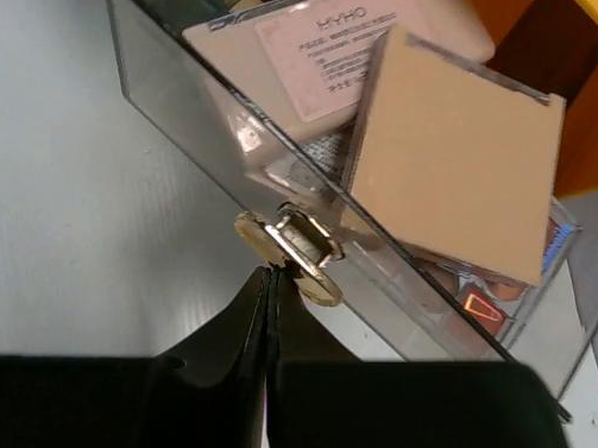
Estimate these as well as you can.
I'm trying to figure out how much farther back point 61,323 is than the gold knob at pixel 289,246. Any idea?
0.162 meters
what's the real distance the tan compact at pixel 452,166 to the gold knob at pixel 289,246
0.055 meters
Report the point-to-point distance between point 444,5 and the pink palette at pixel 315,48.
0.054 meters
The tan compact at pixel 452,166 — depth?
0.138 meters
what is distance of the pink palette at pixel 315,48 to the camera
0.146 meters
How far does the camera sit from point 454,233?
0.134 meters
What's the straight distance from point 61,323 over to point 509,196?
0.268 meters
How long would a straight line from point 71,7 to point 56,340 be?
0.231 meters
